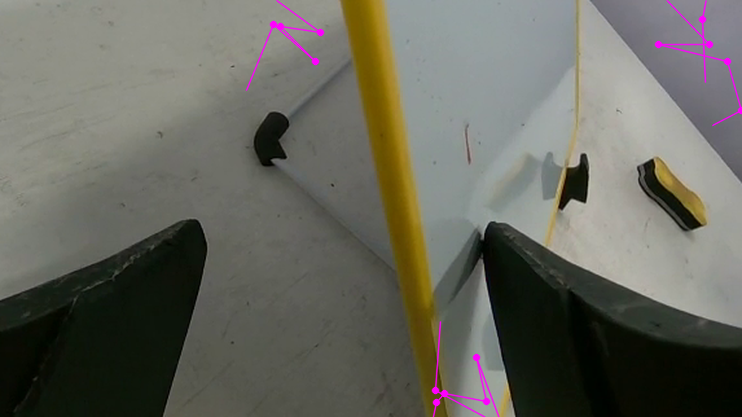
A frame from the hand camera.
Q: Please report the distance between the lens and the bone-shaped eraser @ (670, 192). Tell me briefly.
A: Around 0.446 m.
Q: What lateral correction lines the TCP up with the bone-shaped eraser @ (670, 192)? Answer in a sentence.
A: It's 0.279 m to the right.
